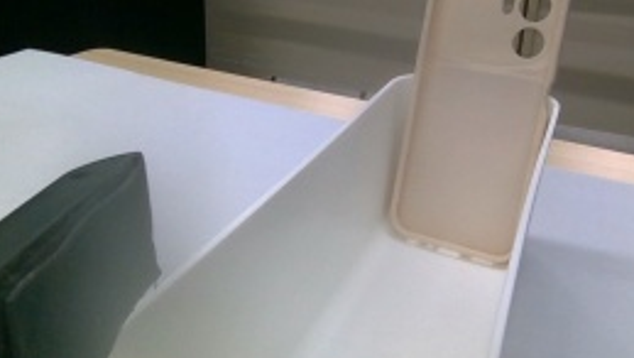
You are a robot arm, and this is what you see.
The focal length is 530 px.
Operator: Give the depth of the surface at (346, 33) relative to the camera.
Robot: 164.4 centimeters
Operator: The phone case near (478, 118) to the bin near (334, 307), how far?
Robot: 13.6 centimeters
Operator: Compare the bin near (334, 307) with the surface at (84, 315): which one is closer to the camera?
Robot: the surface at (84, 315)
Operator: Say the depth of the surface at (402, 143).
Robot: 32.4 centimeters
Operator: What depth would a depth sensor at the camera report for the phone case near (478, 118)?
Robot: 30.9 centimeters
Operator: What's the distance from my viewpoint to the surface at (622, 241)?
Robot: 33.1 centimeters
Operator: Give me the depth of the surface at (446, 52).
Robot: 31.3 centimeters
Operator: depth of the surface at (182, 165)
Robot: 42.6 centimeters
